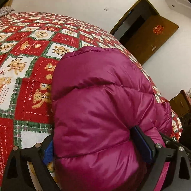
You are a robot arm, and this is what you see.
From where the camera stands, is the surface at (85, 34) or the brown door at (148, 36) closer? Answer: The surface at (85, 34).
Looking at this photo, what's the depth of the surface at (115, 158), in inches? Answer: 2.6 inches.
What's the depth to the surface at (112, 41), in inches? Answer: 25.1 inches.
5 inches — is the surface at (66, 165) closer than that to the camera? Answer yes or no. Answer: Yes.
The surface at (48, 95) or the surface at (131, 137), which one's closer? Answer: The surface at (131, 137).
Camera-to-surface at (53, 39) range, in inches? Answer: 9.0 inches.
